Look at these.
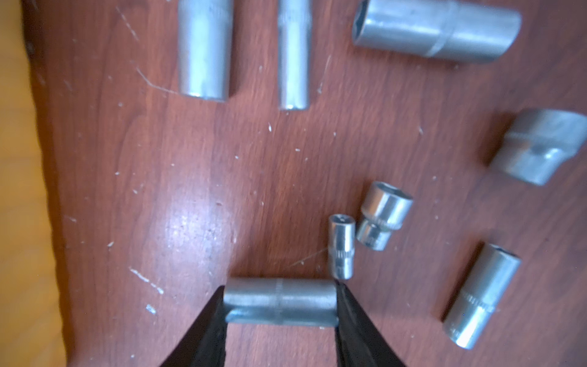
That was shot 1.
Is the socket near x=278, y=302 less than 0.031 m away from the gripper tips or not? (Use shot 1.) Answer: yes
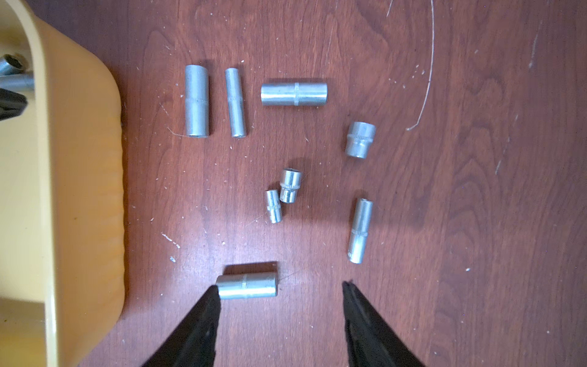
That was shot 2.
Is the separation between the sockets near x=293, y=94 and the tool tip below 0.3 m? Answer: yes
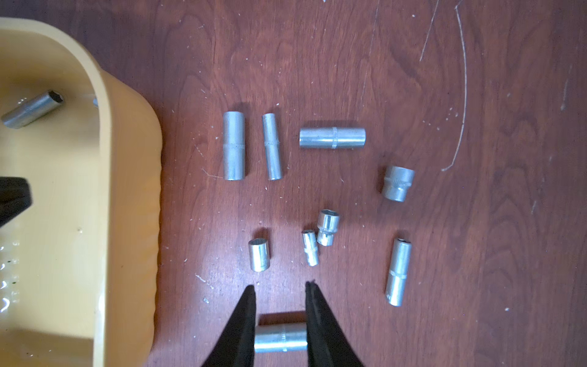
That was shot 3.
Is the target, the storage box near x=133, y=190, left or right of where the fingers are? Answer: left
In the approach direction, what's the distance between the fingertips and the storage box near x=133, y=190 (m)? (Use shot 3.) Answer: 0.05 m
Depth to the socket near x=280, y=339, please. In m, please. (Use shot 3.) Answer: 0.15 m
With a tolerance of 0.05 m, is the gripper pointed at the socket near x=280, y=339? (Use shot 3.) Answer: no
